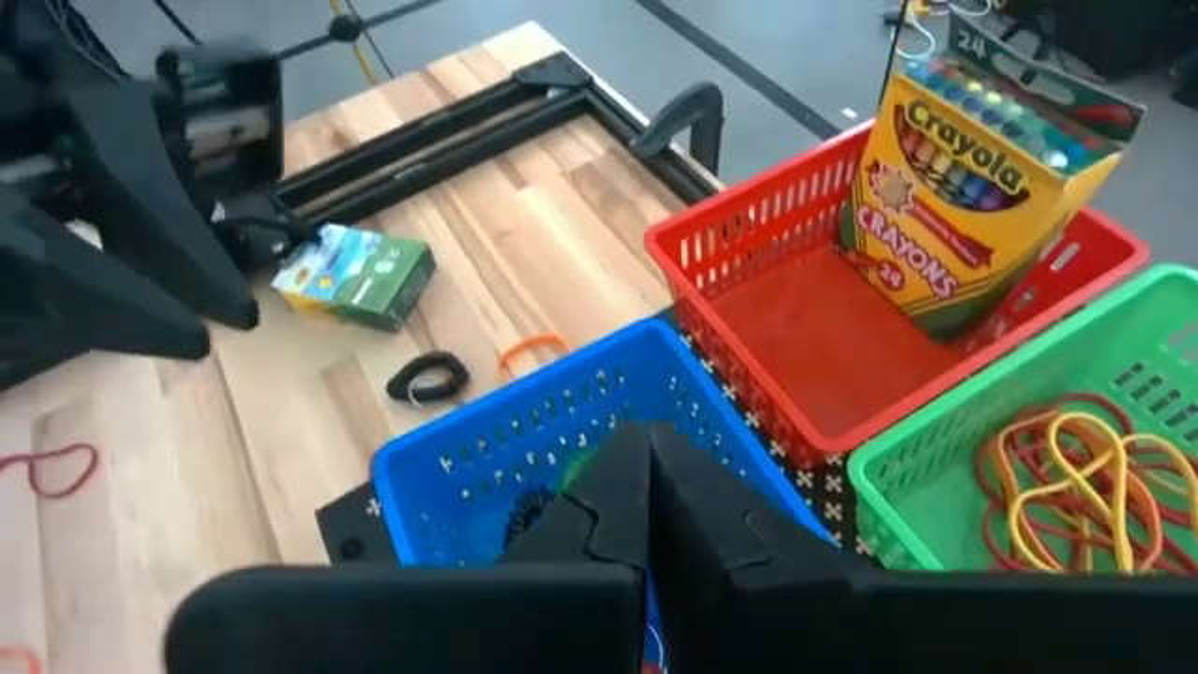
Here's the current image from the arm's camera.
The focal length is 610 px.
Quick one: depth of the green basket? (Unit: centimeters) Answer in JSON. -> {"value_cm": 22.0}
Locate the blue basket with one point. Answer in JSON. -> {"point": [491, 459]}
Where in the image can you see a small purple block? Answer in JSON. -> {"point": null}
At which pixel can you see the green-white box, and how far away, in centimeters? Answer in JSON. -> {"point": [358, 279], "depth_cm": 46.6}
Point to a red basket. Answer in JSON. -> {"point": [787, 281]}
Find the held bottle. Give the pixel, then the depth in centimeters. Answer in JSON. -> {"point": null, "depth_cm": null}
